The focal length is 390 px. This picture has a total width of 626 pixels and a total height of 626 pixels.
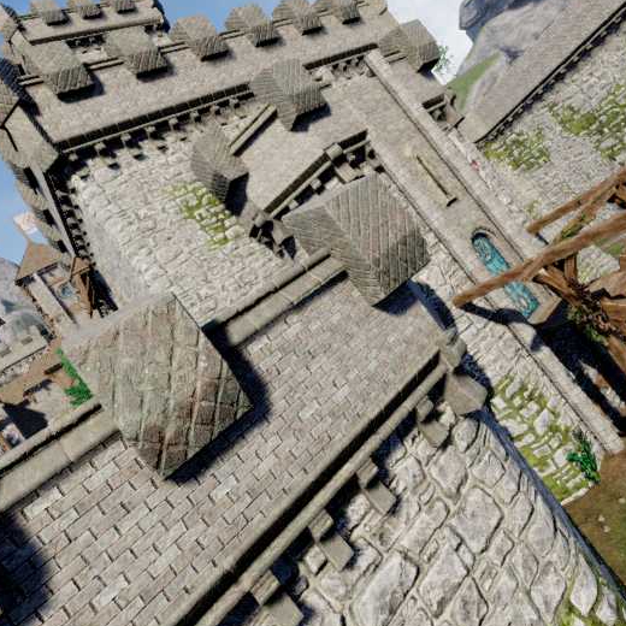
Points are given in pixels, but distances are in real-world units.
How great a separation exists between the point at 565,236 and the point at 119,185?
1437cm

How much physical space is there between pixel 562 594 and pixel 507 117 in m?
37.8

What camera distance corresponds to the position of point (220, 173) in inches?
518

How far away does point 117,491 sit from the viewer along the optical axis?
4413 millimetres

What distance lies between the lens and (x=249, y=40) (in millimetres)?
17898

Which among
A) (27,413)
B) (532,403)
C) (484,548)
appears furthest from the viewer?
(27,413)

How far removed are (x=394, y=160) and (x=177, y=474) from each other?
12.5 m

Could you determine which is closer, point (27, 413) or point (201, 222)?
point (201, 222)

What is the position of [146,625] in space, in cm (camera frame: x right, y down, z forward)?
(-180, 337, 413)

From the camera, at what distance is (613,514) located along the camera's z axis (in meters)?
11.7

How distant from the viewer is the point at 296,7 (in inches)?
751

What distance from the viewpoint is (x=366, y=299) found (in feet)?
21.4

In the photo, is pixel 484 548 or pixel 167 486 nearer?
pixel 167 486

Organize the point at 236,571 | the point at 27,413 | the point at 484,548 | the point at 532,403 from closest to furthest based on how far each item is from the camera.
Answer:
the point at 236,571 < the point at 484,548 < the point at 532,403 < the point at 27,413

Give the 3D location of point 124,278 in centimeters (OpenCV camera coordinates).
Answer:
(-776, -141, 1583)

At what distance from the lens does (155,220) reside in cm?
1395

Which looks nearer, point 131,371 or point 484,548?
point 131,371

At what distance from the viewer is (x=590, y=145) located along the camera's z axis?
31506mm

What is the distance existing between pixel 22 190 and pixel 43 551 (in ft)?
62.5

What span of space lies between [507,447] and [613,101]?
33637mm

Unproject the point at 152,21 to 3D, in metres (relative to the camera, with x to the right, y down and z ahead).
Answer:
(-12.38, -22.47, 29.76)

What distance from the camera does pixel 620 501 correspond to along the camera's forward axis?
467 inches

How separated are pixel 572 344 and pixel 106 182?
1836 cm
